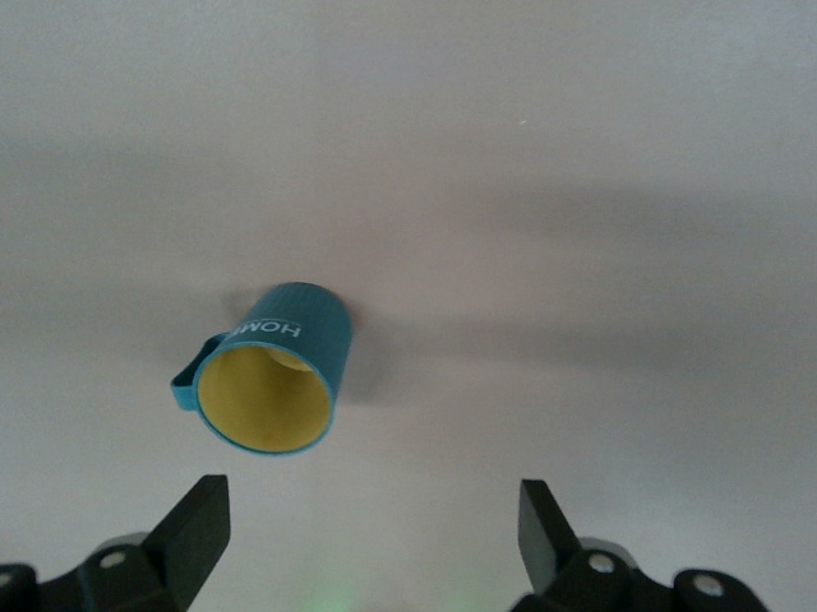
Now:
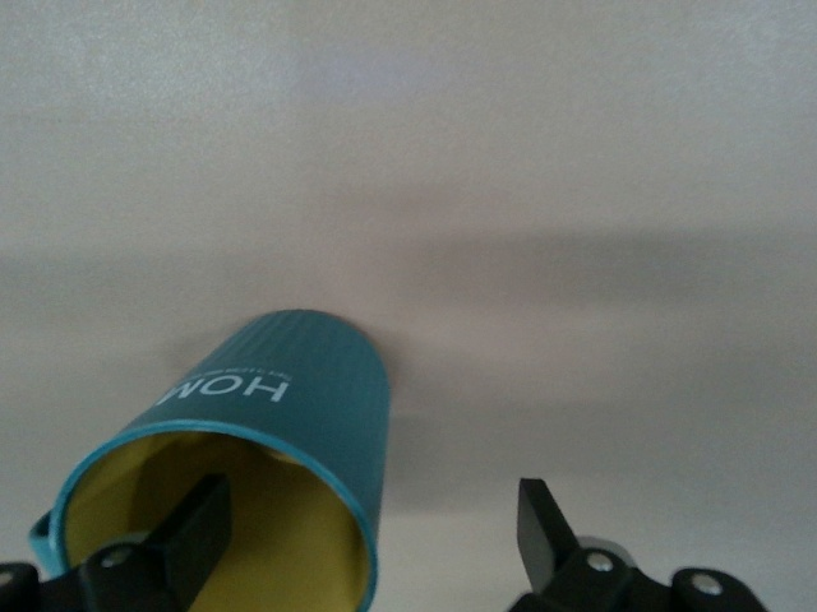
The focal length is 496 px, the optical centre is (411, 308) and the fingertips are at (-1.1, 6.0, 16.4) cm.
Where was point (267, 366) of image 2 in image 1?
[290, 318]
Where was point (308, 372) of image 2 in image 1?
[311, 325]
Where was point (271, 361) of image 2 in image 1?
[292, 316]
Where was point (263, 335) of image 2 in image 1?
[287, 299]
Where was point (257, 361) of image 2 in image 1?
[285, 315]
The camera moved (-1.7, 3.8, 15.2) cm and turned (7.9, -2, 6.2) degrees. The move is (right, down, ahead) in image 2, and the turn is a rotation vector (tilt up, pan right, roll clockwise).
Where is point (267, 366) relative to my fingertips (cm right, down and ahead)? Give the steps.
Match in image 1: (290, 318)
Lens distortion: small
With the camera's turn undone = (290, 318) rotated by (-7.9, 2, -6.2) degrees = (312, 399)
Disparity in x = 312 - 267 = 45 px
Pixels from centre = 312 - 411 = -99 px
Depth = (focal length * move right - pixels from centre * move ahead) / disparity = (496 * (-1.7) - (-99) * 15.2) / 45 = (-843.2 - (-1504.8)) / 45 = 661.6 / 45 = 14.7 cm
Right of the camera = (x - centre x) * depth / focal length = (267 - 411) * 14.7 / 496 = -4.3 cm
Down from the camera = (y - centre y) * depth / focal length = (366 - 308) * 14.7 / 496 = 1.7 cm
Offset = (right, down, depth) - fingertips = (-4.3, 1.7, 14.7) - (-1.1, 6.0, 16.4) = (-3.2, -4.3, -1.7) cm
Is that point where the fingertips would close? no
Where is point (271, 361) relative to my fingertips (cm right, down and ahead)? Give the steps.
Match in image 1: (292, 316)
Lens distortion: small
With the camera's turn undone = (292, 316) rotated by (-7.9, 2, -6.2) degrees = (314, 397)
Disparity in x = 314 - 271 = 43 px
Pixels from centre = 314 - 411 = -97 px
Depth = (focal length * move right - pixels from centre * move ahead) / disparity = (496 * (-1.7) - (-97) * 15.2) / 43 = (-843.2 - (-1474.4)) / 43 = 631.2 / 43 = 14.7 cm
Right of the camera = (x - centre x) * depth / focal length = (271 - 411) * 14.7 / 496 = -4.1 cm
Down from the camera = (y - centre y) * depth / focal length = (361 - 308) * 14.7 / 496 = 1.6 cm
Offset = (right, down, depth) - fingertips = (-4.1, 1.6, 14.7) - (-1.1, 6.0, 16.4) = (-3.0, -4.4, -1.7) cm
Is that point where the fingertips would close? no
